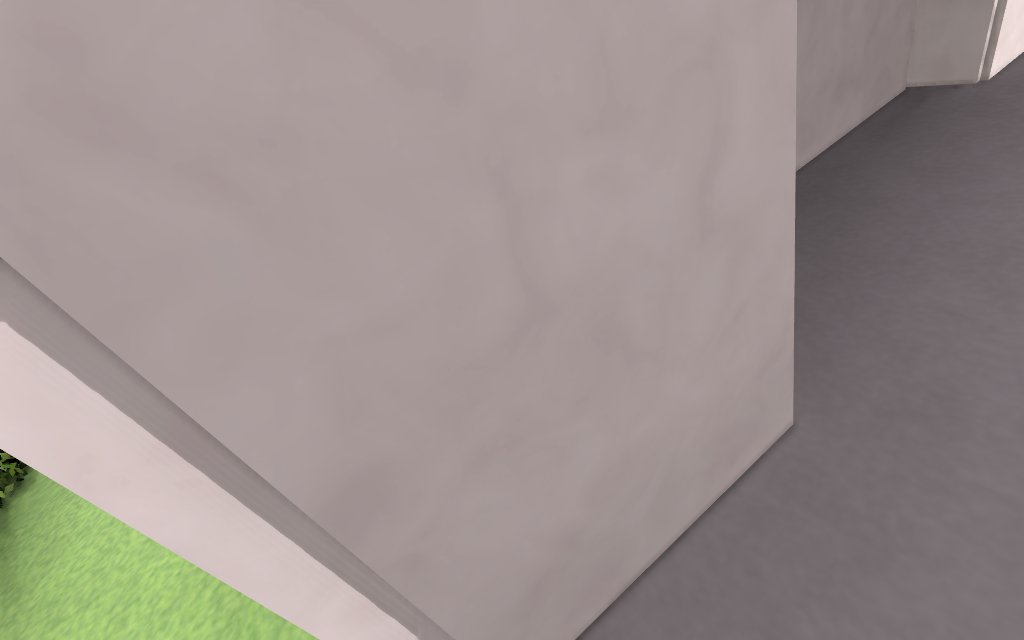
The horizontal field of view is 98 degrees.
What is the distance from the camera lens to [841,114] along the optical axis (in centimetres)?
403.6

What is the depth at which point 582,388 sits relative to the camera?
1298 millimetres

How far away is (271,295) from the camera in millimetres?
785

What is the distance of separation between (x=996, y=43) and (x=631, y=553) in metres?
5.428

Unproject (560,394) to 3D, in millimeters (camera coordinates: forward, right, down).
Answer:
(1259, 138, 212)

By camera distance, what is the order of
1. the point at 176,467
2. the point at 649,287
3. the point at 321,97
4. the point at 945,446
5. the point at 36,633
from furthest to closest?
the point at 36,633
the point at 945,446
the point at 649,287
the point at 176,467
the point at 321,97

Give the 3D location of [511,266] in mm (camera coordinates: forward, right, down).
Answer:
(1021, -1, -123)

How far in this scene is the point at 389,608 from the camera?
4.257ft

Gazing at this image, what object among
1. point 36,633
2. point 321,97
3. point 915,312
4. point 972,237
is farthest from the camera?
point 36,633

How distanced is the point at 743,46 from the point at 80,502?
5.732 metres

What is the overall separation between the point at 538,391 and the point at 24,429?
99.5cm

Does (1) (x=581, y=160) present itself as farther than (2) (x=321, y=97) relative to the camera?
Yes

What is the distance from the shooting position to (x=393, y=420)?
1.006 meters

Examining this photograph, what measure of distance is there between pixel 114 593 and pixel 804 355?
15.040 feet

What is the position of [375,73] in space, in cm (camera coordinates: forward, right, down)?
(74.6, -23.0, -41.5)

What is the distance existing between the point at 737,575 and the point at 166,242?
2164 mm

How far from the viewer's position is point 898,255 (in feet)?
9.193

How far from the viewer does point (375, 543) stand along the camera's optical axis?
43.53 inches

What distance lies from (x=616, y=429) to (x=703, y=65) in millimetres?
1063

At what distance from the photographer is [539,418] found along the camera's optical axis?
1.250 meters

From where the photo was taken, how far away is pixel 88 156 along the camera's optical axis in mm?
606

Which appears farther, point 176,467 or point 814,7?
point 814,7

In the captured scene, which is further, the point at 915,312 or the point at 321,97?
the point at 915,312
